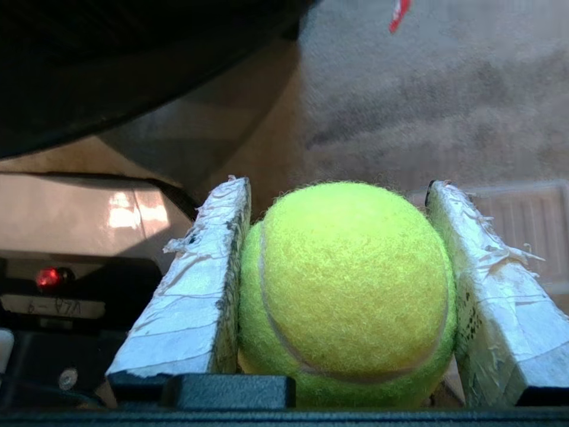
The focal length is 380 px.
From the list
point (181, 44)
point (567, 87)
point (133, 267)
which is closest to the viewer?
point (181, 44)

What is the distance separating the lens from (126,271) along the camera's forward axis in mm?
429

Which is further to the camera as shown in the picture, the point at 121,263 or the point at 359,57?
the point at 359,57

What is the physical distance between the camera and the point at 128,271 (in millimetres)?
428

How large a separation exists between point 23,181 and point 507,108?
0.721 metres

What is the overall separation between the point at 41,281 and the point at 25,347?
0.237ft

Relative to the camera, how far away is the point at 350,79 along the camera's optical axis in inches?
26.21

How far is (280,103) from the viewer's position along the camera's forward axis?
682mm

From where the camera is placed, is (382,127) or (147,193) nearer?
(147,193)

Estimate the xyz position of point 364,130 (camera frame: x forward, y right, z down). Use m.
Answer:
(0.660, 0.141, -0.144)

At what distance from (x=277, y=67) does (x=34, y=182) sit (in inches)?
16.65

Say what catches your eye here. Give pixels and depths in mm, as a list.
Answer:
- glowing red light [49,277]: 437 mm
- glossy pale shell [45,214]: 448 mm

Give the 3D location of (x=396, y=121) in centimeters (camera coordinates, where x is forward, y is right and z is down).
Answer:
(65.3, 19.5, -15.9)

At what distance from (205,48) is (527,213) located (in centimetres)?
59.9

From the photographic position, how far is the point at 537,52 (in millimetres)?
623

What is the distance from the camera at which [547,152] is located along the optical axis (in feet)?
2.023

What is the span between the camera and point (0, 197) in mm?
462

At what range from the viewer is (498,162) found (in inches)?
24.68
